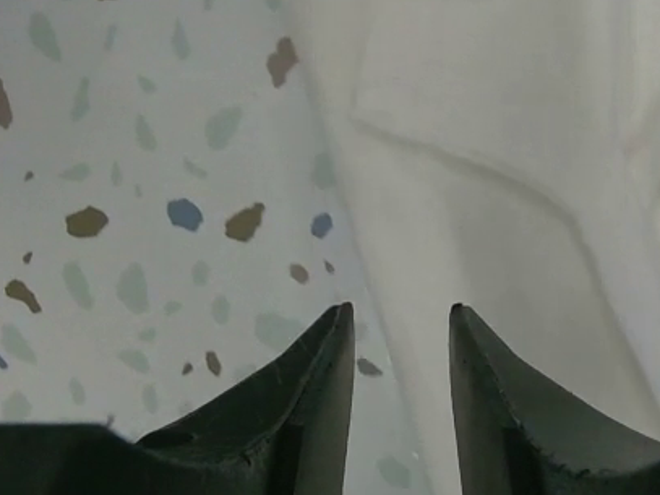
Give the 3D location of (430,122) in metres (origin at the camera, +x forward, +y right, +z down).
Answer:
(0.220, 0.035, -0.044)

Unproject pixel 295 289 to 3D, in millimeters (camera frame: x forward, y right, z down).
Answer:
(246, -12, 16)

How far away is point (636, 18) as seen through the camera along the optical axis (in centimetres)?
19.3

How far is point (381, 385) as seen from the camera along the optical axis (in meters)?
0.240

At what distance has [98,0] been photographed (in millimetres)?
257

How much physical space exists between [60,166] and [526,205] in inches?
7.39

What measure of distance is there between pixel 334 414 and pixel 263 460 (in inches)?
1.82

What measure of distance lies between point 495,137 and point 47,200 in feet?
0.609

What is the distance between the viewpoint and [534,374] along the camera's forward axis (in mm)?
101

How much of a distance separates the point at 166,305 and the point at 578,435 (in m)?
0.214

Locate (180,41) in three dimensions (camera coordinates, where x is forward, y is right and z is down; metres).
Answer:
(0.248, -0.056, -0.078)

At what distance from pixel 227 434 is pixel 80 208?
218mm

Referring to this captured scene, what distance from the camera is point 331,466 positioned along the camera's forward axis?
11.0 cm

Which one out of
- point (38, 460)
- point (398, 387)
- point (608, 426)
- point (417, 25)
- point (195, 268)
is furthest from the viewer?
point (195, 268)

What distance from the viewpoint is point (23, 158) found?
28.0 cm

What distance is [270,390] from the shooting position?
0.096 metres

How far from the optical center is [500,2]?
0.206m

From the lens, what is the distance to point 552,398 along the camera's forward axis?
90mm

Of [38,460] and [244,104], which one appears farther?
[244,104]

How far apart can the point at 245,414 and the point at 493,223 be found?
0.495ft

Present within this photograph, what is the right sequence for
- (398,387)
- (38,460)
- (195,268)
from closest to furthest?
(38,460) → (398,387) → (195,268)

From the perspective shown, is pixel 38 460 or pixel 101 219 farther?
pixel 101 219

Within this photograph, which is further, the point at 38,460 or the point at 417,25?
the point at 417,25
